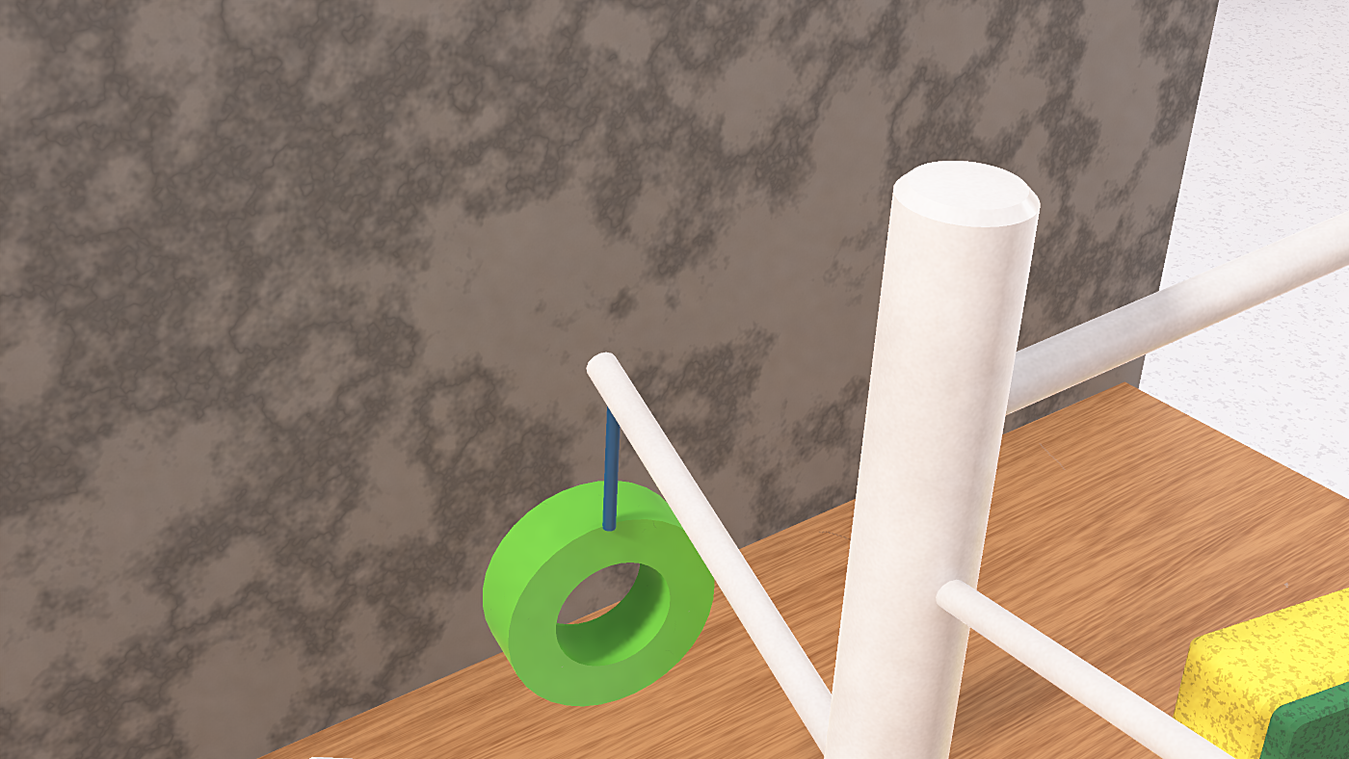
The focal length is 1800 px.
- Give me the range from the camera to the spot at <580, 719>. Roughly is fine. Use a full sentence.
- The distance from the camera to the spot at <580, 719> is 23 in.
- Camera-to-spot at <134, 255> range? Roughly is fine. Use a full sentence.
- In camera coordinates, the spot at <134, 255> has a depth of 18 in.
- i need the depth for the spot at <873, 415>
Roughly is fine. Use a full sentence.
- In this image, the depth of the spot at <873, 415> is roughly 12 in.
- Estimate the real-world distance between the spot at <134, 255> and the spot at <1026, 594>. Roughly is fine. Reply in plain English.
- Straight-line distance, the spot at <134, 255> to the spot at <1026, 594>: 14 in.
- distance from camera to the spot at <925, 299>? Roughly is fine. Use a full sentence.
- The estimated depth of the spot at <925, 299> from the camera is 11 in.
